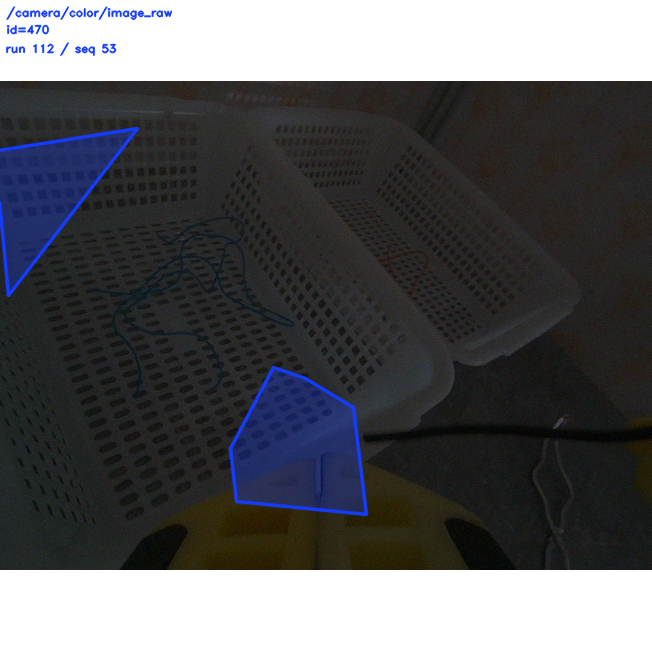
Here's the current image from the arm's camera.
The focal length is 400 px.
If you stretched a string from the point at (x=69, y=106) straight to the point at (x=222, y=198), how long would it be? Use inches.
5.9 inches
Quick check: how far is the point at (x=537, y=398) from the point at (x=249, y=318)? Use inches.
13.6 inches
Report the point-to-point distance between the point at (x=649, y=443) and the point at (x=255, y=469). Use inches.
9.4 inches
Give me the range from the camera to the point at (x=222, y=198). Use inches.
16.7 inches
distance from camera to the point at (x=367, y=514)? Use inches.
2.8 inches
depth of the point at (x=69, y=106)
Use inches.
12.3 inches
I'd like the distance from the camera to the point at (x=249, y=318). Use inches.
14.5 inches
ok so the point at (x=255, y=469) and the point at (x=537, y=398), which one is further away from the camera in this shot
the point at (x=537, y=398)
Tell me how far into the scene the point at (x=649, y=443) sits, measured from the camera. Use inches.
8.2 inches
